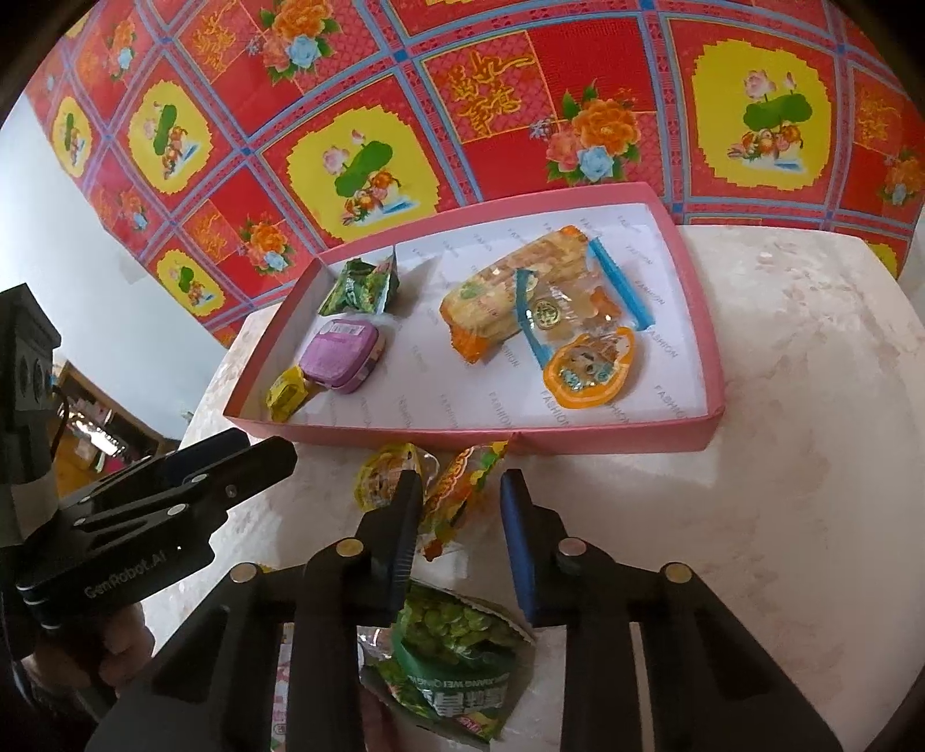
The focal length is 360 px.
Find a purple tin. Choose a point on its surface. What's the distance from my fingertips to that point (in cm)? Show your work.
Where the fingertips would meet: at (466, 485), depth ≈ 12.9 cm
Purple tin: at (345, 351), depth ≈ 21.1 cm
Forward = object depth − fingertip depth = 21.1 − 12.9 = 8.2 cm
Right of the fingertips ≈ -7.4 cm
Down from the fingertips ≈ -5.9 cm
Total distance = √(forward² + right² + down²) = √(8.2² + (-7.4)² + (-5.9)²) = 12.5 cm
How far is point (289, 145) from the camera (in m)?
0.198
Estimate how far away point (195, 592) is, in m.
0.170
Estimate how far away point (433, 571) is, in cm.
13.5
